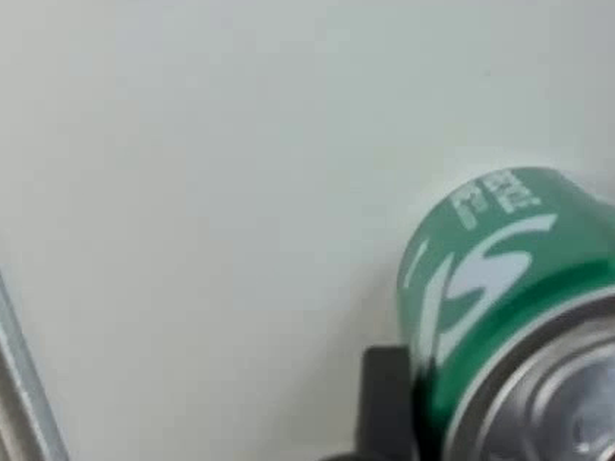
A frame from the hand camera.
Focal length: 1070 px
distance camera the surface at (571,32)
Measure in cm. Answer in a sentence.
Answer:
The surface at (571,32) sits 22.9 centimetres from the camera.
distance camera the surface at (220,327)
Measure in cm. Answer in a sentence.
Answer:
The surface at (220,327) sits 24.4 centimetres from the camera.
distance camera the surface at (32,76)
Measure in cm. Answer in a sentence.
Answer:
The surface at (32,76) sits 23.5 centimetres from the camera.
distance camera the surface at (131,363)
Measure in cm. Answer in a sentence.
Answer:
The surface at (131,363) sits 24.6 centimetres from the camera.
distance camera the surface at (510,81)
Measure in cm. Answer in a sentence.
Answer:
The surface at (510,81) sits 23.1 centimetres from the camera.
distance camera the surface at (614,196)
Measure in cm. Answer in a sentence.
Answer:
The surface at (614,196) sits 23.5 centimetres from the camera.
